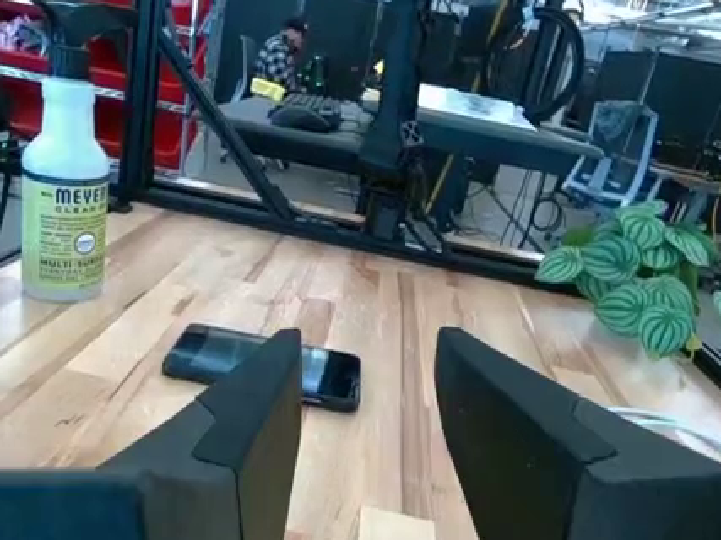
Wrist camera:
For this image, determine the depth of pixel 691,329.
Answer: Approximately 58.9 centimetres.
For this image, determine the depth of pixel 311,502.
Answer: Approximately 31.1 centimetres.
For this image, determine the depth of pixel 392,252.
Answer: Approximately 74.3 centimetres.
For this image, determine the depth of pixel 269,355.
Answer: Approximately 8.8 centimetres.
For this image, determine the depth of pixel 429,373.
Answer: Approximately 47.0 centimetres.
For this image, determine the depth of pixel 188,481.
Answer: Approximately 4.1 centimetres.
